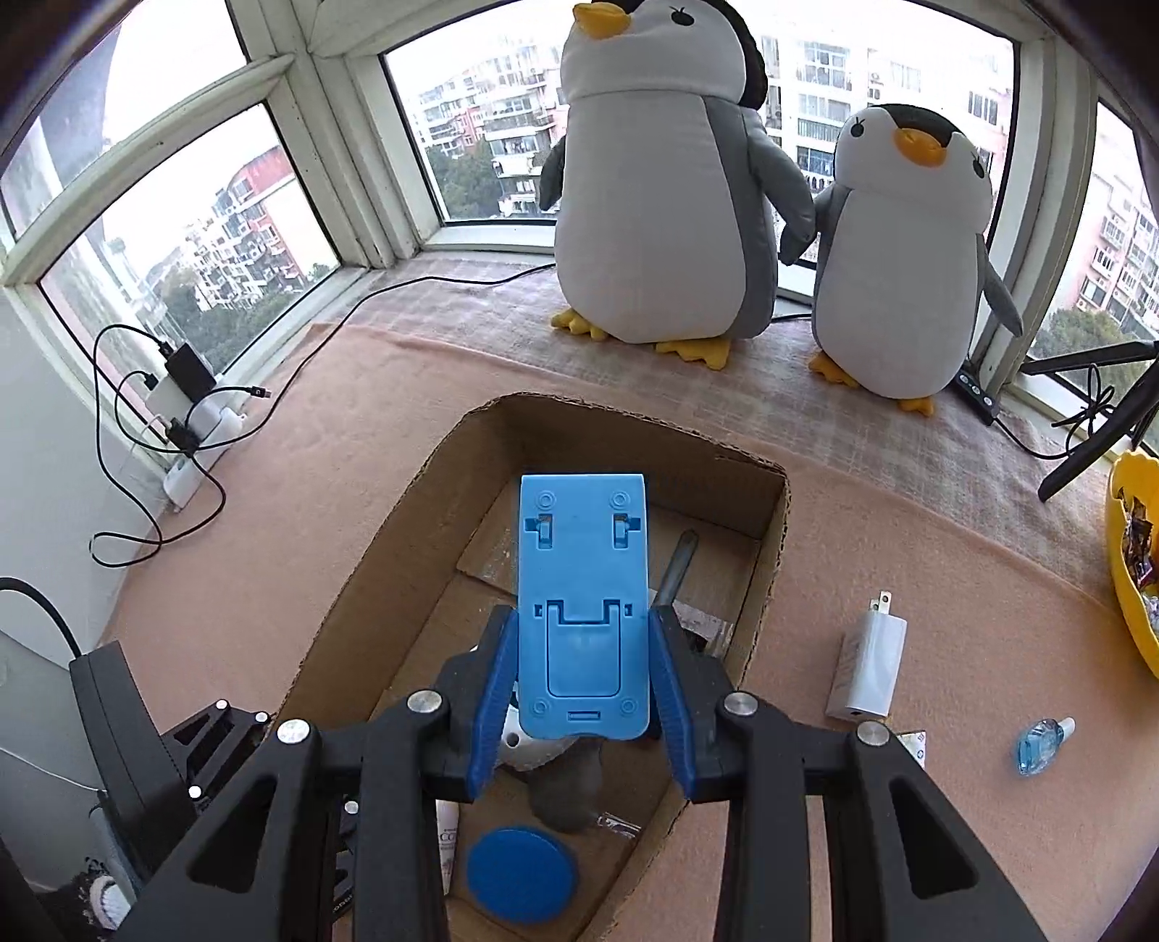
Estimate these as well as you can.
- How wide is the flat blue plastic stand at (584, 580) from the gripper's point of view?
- 0.035 meters
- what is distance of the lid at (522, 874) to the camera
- 0.143 meters
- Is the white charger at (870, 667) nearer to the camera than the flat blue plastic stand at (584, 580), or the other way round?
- The flat blue plastic stand
